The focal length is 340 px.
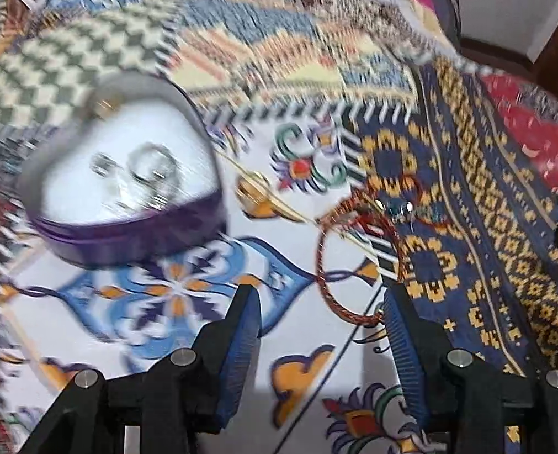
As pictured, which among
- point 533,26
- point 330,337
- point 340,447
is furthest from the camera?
point 533,26

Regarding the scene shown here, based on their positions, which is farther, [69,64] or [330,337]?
[69,64]

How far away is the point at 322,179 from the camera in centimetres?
19.1

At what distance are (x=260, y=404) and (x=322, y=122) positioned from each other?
155 mm

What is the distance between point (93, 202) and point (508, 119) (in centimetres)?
30.5

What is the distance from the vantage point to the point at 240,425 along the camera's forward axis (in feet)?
0.380

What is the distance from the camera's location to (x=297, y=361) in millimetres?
136

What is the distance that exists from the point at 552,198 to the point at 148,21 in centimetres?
32.4

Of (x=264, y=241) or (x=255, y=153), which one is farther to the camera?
(x=255, y=153)

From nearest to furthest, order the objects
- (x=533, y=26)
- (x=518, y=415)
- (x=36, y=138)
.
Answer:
(x=518, y=415), (x=36, y=138), (x=533, y=26)

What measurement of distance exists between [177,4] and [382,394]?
298mm

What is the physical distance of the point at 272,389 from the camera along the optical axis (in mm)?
127

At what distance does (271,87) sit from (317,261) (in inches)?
4.31

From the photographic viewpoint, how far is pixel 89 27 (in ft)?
0.645

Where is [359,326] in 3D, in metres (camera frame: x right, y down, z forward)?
(0.036, 0.046, 0.148)

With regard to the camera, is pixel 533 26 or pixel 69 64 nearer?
pixel 69 64

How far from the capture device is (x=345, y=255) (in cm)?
16.6

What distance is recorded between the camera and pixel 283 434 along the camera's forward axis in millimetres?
117

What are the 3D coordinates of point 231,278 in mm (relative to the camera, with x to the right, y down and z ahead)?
(-21, 23, 148)

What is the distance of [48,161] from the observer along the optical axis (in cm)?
13.8

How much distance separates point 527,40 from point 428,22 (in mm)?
1706

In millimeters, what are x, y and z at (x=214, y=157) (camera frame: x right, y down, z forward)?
(-28, -29, 143)

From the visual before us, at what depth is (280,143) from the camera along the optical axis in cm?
19.5
